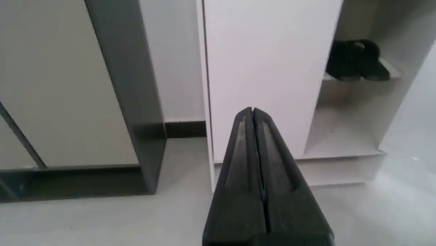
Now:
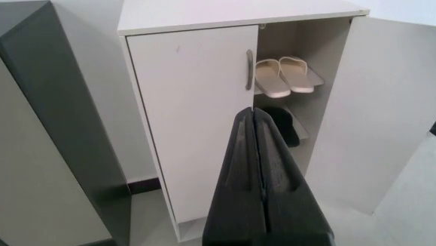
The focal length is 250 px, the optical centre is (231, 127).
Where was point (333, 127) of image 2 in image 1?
out of view
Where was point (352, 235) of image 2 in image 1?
out of view
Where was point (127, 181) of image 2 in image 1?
[165, 120]
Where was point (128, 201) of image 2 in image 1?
[162, 143]
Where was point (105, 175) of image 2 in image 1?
[141, 88]
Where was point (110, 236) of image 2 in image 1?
[137, 160]
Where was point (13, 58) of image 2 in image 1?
out of view
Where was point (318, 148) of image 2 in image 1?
[419, 82]
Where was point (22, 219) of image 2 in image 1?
[43, 109]
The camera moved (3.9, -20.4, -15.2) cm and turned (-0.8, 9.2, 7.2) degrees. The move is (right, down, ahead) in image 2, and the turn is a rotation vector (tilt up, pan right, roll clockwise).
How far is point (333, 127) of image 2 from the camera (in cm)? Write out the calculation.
Match in image 1: out of view, so can't triangulate
Estimated depth ≈ 65.3 cm
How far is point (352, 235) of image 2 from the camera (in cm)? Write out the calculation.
Match in image 1: out of view, so can't triangulate
Estimated depth ≈ 87.5 cm
